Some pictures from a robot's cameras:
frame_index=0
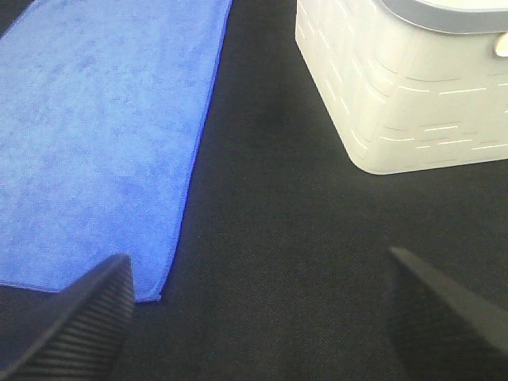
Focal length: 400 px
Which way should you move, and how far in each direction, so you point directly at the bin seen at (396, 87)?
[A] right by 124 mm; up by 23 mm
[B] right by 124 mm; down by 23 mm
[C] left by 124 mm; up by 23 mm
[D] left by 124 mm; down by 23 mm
A
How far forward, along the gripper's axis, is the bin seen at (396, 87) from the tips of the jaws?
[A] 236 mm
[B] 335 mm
A
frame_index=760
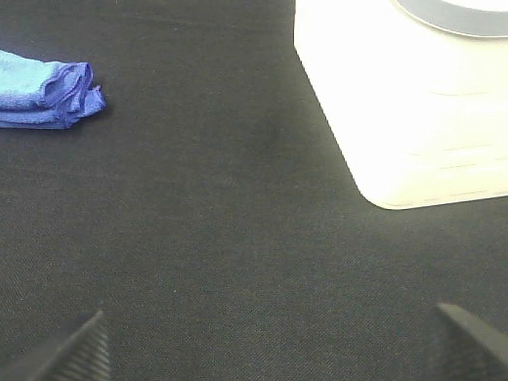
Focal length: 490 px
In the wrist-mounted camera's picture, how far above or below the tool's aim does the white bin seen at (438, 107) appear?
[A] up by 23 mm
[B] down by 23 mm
A
